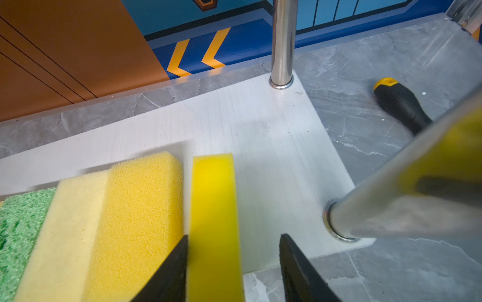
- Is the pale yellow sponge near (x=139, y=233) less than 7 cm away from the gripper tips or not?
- No.
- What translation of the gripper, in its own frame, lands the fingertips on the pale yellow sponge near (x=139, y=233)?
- Left 7.8 cm, down 3.7 cm, forward 3.5 cm.
